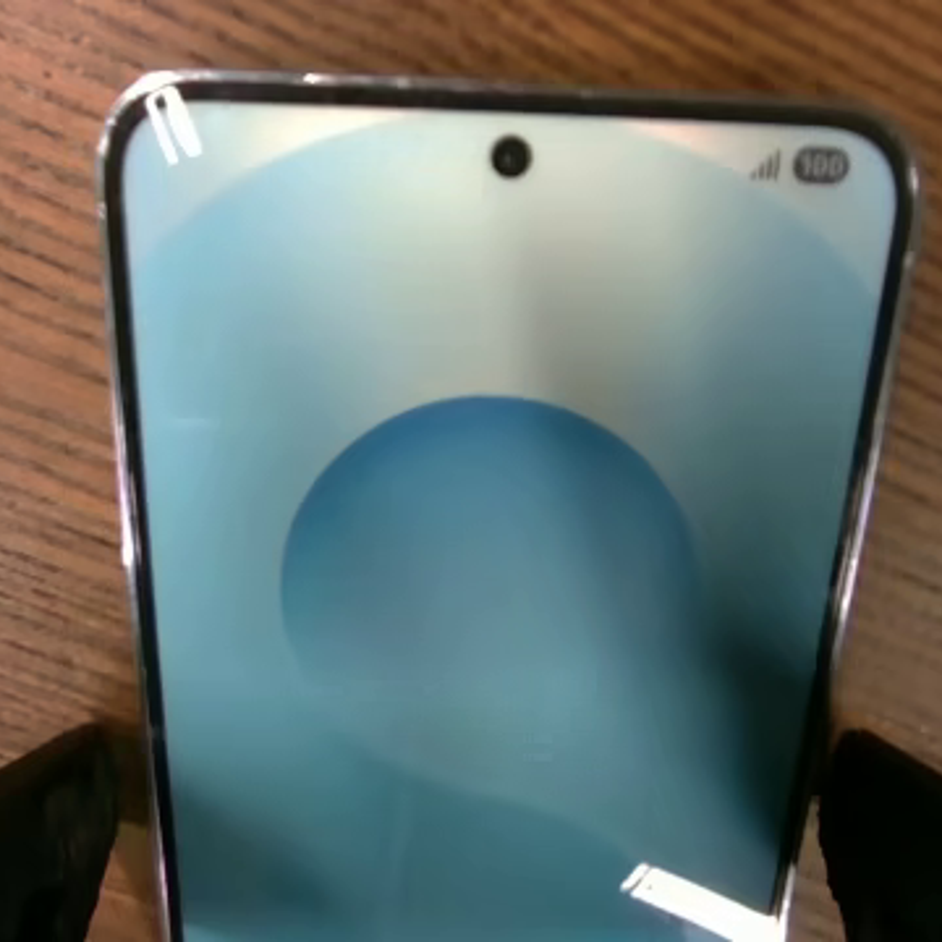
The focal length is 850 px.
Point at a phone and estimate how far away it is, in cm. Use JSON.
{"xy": [501, 310], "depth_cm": 7.6}
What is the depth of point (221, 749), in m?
0.090
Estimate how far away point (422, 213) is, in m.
0.074
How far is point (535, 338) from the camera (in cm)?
7.7
